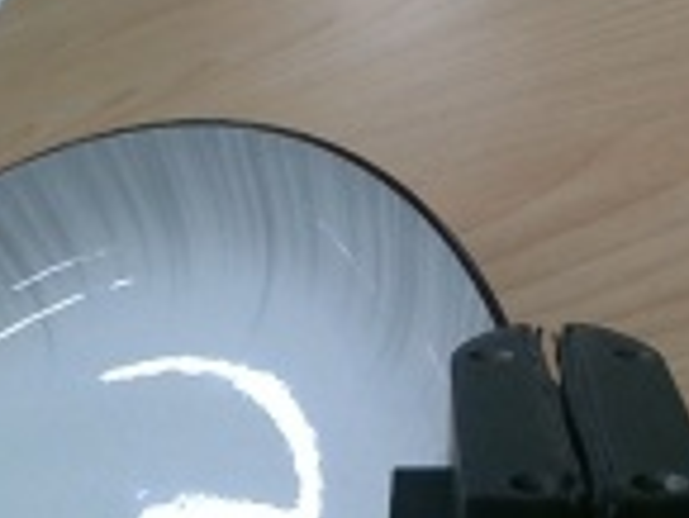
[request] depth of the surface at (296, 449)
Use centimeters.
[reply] 16.9 centimeters
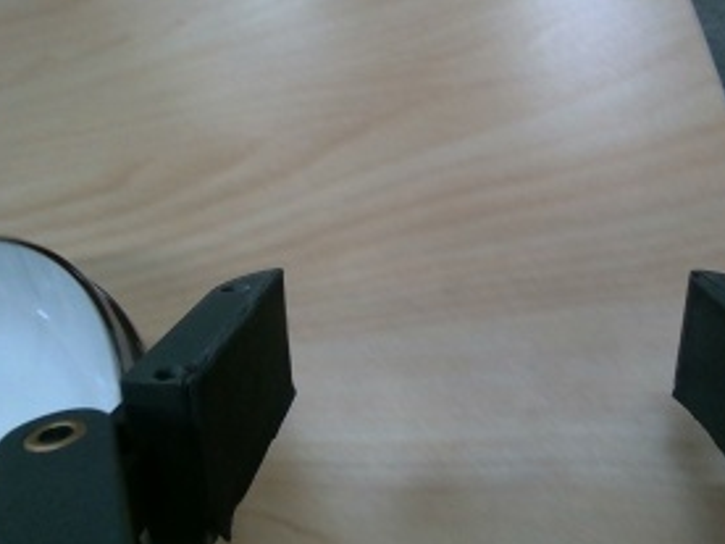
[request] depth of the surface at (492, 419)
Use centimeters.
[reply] 12.3 centimeters
